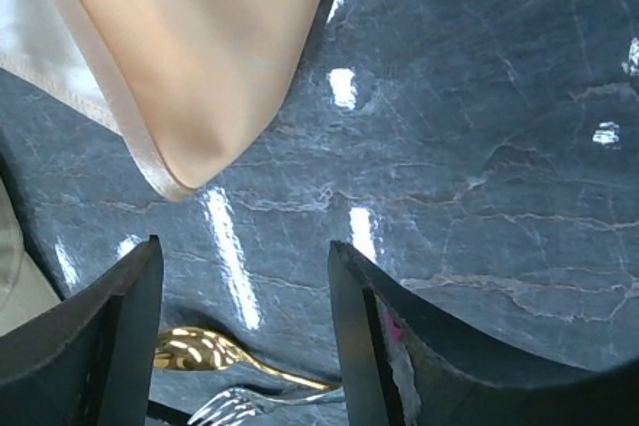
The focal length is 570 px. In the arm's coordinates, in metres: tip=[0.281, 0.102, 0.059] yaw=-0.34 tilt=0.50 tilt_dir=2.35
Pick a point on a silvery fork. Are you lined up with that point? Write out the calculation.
Silvery fork: at (236, 404)
Where the gripper would land: (314, 154)
Gap right in the picture ≈ -0.032 m
Gap up in the picture ≈ -0.176 m
Picture right, in the arm's axes = (cos(yaw), sin(yaw)) = (cos(-0.34), sin(-0.34)) = (0.943, -0.333)
Picture up, in the arm's axes = (-sin(yaw), cos(yaw)) = (0.333, 0.943)
Move = gap right * picture right + gap up * picture up = -0.032 * (0.943, -0.333) + (-0.176) * (0.333, 0.943) = (-0.089, -0.155) m
Goal = tip + move = (0.281, 0.102) + (-0.089, -0.155) = (0.192, -0.053) m
Distance to move = sqrt((-0.089)^2 + (-0.155)^2) = 0.179 m
Lined up (within 0.02 m)? 0.179 >= 0.02, so no
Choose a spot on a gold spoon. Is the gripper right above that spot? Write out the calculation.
Gold spoon: at (189, 348)
Where the gripper would land: (314, 154)
Gap right in the picture ≈ -0.052 m
Gap up in the picture ≈ -0.123 m
Picture right, in the arm's axes = (cos(yaw), sin(yaw)) = (cos(-0.34), sin(-0.34)) = (0.943, -0.333)
Picture up, in the arm's axes = (-sin(yaw), cos(yaw)) = (0.333, 0.943)
Move = gap right * picture right + gap up * picture up = -0.052 * (0.943, -0.333) + (-0.123) * (0.333, 0.943) = (-0.090, -0.099) m
Goal = tip + move = (0.281, 0.102) + (-0.090, -0.099) = (0.191, 0.003) m
Distance to move = sqrt((-0.090)^2 + (-0.099)^2) = 0.134 m
Lined up (within 0.02 m)? 0.134 >= 0.02, so no
